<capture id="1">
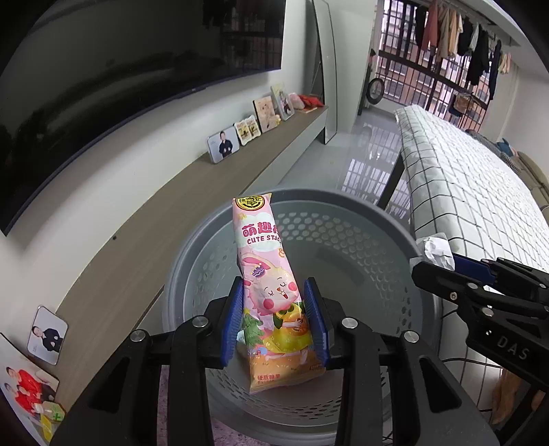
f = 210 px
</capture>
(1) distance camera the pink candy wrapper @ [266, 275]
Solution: 4 inches
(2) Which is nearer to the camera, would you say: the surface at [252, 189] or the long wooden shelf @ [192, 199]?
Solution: the long wooden shelf @ [192, 199]
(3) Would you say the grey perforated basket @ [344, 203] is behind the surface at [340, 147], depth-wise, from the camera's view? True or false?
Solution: false
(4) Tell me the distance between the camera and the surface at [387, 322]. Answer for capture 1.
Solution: 9 inches
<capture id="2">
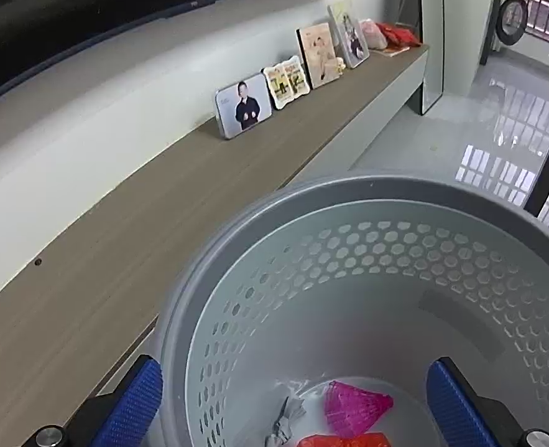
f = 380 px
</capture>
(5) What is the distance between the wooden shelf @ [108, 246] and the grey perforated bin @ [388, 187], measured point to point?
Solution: 22 inches
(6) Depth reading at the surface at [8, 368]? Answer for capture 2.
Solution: 18 inches
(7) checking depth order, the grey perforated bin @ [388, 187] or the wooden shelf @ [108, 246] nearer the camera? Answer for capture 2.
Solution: the grey perforated bin
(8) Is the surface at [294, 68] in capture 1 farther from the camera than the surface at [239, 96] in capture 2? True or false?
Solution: true
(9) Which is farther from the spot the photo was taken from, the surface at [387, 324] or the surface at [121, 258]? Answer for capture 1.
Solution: the surface at [121, 258]
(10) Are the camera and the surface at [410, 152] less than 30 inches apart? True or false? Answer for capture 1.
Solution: true
